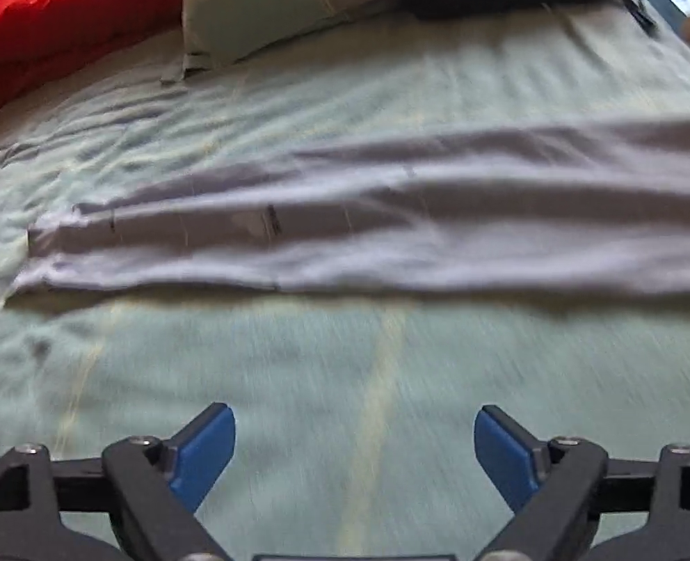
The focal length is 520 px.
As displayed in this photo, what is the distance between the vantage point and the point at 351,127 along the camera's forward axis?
347 millimetres

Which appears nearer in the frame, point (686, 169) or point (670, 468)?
point (670, 468)

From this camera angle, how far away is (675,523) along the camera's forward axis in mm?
62

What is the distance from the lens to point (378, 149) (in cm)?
31.3

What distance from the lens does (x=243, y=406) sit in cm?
22.1

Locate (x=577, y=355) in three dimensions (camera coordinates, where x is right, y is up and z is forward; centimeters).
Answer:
(9.5, -3.0, 19.5)

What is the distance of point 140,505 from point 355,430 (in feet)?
0.44

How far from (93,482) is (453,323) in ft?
0.55

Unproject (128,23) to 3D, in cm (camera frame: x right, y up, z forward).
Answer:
(-29.8, 35.3, 60.5)

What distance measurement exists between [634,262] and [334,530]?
17.5 centimetres

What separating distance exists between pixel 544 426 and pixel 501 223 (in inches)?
4.25

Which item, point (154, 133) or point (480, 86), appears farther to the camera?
point (154, 133)

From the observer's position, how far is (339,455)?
197mm

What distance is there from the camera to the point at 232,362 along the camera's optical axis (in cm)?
23.8

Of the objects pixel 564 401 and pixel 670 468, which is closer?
pixel 670 468

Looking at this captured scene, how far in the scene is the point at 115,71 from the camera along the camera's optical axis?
56.6cm

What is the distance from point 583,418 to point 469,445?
0.05 meters

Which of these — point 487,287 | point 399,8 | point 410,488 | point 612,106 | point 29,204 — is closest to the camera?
point 410,488

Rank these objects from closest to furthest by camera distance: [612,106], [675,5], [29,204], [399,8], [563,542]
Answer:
[563,542] → [612,106] → [675,5] → [29,204] → [399,8]

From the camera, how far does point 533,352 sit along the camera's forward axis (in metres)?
0.20

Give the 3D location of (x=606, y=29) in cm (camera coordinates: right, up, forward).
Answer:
(21.7, 21.1, 35.7)

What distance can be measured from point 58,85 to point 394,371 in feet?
2.18

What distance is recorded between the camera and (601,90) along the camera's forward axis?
1.007ft
